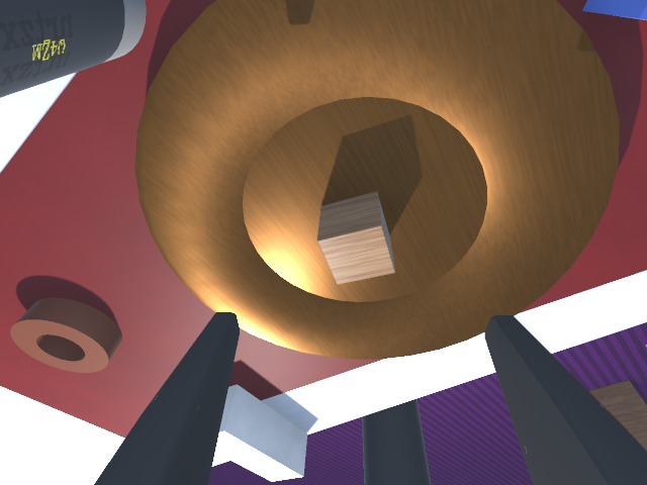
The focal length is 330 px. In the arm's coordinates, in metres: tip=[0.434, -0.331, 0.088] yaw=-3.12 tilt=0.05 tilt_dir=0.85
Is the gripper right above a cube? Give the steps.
Cube: pixel (356, 238)
Spot straight below the gripper: (358, 245)
Gap right in the image: about -0.001 m
Gap up in the image: about 0.004 m
Image right, in the arm's axes = (cos(yaw), sin(yaw)) = (cos(-3.12), sin(-3.12)) = (-1.000, -0.022)
Image up, in the arm's axes = (-sin(yaw), cos(yaw)) = (0.022, -1.000)
Move = gap right * image right + gap up * image up = -0.001 * (-1.000, -0.022) + 0.004 * (0.022, -1.000) = (0.001, -0.004) m
Target = tip + move = (0.434, -0.331) + (0.001, -0.004) = (0.435, -0.335) m
Length of the move = sqrt(0.001^2 + (-0.004)^2) = 0.004 m
Lined up (within 0.02 m)? 0.004 < 0.02, so yes
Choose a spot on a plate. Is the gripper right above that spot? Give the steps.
Plate: pixel (395, 119)
Spot straight below the gripper: (358, 245)
Gap right in the image: about 0.014 m
Gap up in the image: about 0.045 m
Image right, in the arm's axes = (cos(yaw), sin(yaw)) = (cos(-3.12), sin(-3.12)) = (-1.000, -0.022)
Image up, in the arm's axes = (-sin(yaw), cos(yaw)) = (0.022, -1.000)
Move = gap right * image right + gap up * image up = 0.014 * (-1.000, -0.022) + 0.045 * (0.022, -1.000) = (-0.013, -0.045) m
Target = tip + move = (0.434, -0.331) + (-0.013, -0.045) = (0.421, -0.376) m
Length of the move = sqrt((-0.013)^2 + (-0.045)^2) = 0.047 m
Lined up (within 0.02 m)? 0.047 >= 0.02, so no
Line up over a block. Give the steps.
Block: pixel (260, 438)
Spot straight below the gripper: (358, 245)
Gap right in the image: about -0.072 m
Gap up in the image: about -0.222 m
Image right, in the arm's axes = (cos(yaw), sin(yaw)) = (cos(-3.12), sin(-3.12)) = (-1.000, -0.022)
Image up, in the arm's axes = (-sin(yaw), cos(yaw)) = (0.022, -1.000)
Move = gap right * image right + gap up * image up = -0.072 * (-1.000, -0.022) + (-0.222) * (0.022, -1.000) = (0.067, 0.224) m
Target = tip + move = (0.434, -0.331) + (0.067, 0.224) = (0.501, -0.107) m
Length of the move = sqrt(0.067^2 + 0.224^2) = 0.234 m
Lined up before moving (within 0.02 m)? 0.234 >= 0.02, so no
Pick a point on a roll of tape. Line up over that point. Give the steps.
Roll of tape: pixel (72, 326)
Spot straight below the gripper: (358, 245)
Gap right in the image: about -0.183 m
Gap up in the image: about -0.087 m
Image right, in the arm's axes = (cos(yaw), sin(yaw)) = (cos(-3.12), sin(-3.12)) = (-1.000, -0.022)
Image up, in the arm's axes = (-sin(yaw), cos(yaw)) = (0.022, -1.000)
Move = gap right * image right + gap up * image up = -0.183 * (-1.000, -0.022) + (-0.087) * (0.022, -1.000) = (0.181, 0.091) m
Target = tip + move = (0.434, -0.331) + (0.181, 0.091) = (0.615, -0.240) m
Length of the move = sqrt(0.181^2 + 0.091^2) = 0.203 m
Lined up before moving (within 0.02 m)? 0.203 >= 0.02, so no
